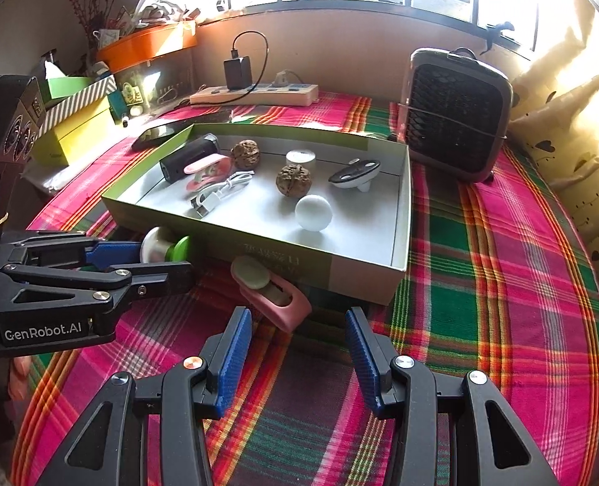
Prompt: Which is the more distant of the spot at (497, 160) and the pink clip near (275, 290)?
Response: the spot at (497, 160)

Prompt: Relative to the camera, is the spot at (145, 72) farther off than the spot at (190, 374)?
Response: yes

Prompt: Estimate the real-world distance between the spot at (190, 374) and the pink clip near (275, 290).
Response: 6.8 cm

